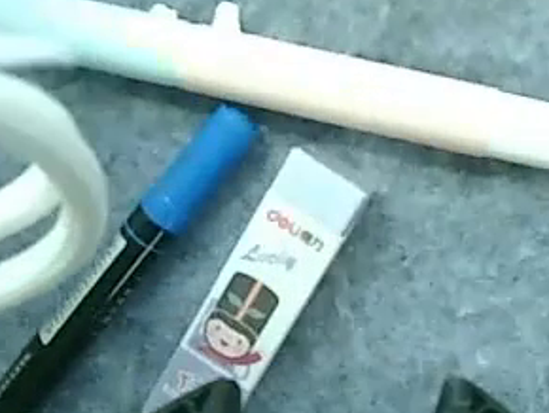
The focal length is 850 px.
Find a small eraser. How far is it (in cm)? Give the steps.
Location: (301, 224)
Edges: (218, 277), (294, 323)
Apparent size = √((294 - 218)² + (323 - 277)²) = 89 px
Physical size ≈ 1.7 cm
Distance from the camera = focal length × physical size / apparent size = 850 × 1.7 / 89 = 16.2 cm
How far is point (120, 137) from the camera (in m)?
0.173
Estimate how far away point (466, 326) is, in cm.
16.7
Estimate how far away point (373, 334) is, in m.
0.171
